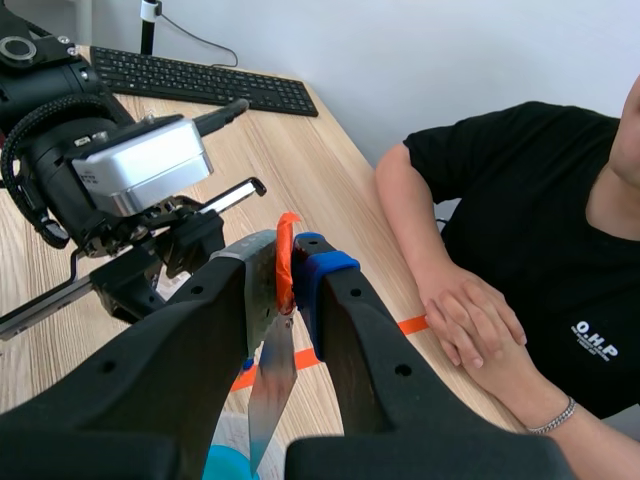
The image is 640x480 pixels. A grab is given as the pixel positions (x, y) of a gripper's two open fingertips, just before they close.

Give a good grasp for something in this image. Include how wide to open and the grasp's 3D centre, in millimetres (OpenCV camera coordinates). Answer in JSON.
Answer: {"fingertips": [[205, 201], [256, 239]], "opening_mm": 48, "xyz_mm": [-68, -12, 281]}

